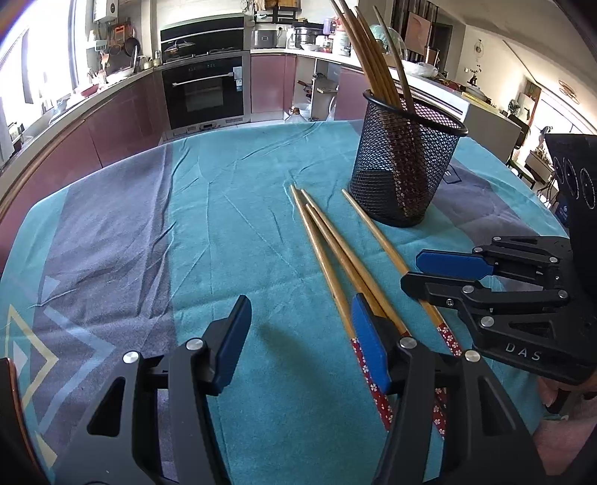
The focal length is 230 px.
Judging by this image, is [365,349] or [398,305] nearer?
[365,349]

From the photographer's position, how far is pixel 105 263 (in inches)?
4.87

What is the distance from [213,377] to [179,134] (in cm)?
227.1

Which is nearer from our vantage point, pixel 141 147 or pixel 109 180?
pixel 109 180

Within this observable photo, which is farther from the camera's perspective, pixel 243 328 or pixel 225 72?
pixel 225 72

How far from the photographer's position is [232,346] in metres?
0.081

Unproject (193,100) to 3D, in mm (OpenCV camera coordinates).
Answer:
(-943, -1233, 1584)

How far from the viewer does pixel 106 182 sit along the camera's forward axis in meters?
0.182

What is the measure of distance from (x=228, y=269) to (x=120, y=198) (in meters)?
0.147

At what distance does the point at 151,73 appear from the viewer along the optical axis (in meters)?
1.215

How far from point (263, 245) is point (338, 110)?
1.230m

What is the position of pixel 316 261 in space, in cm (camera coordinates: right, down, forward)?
(1.0, 1.3, 14.3)

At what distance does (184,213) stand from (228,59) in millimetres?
2010

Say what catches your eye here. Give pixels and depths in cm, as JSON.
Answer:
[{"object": "table", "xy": [112, 242], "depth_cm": 13.7}, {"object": "oven", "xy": [203, 93], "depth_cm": 157.3}]

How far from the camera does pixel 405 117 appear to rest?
0.108 metres

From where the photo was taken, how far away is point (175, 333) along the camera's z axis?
10.3cm

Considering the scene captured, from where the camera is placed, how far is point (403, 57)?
1013 mm

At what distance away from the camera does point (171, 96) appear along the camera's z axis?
57.65 inches
